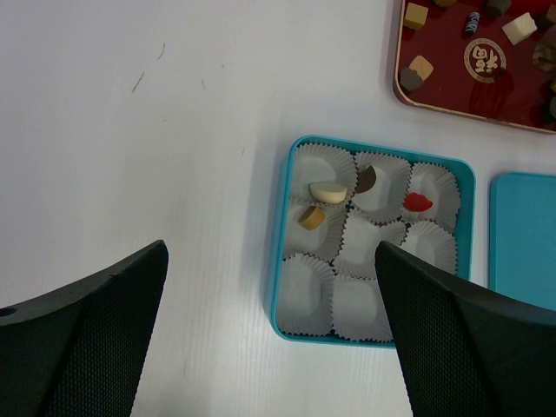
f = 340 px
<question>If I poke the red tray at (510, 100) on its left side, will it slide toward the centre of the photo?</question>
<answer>No</answer>
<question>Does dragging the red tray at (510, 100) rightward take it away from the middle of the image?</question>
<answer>Yes</answer>
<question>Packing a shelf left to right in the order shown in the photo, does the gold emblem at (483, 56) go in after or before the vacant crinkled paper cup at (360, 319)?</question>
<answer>After</answer>
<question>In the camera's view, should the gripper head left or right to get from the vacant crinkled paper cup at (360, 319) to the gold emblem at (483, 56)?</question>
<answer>Right</answer>
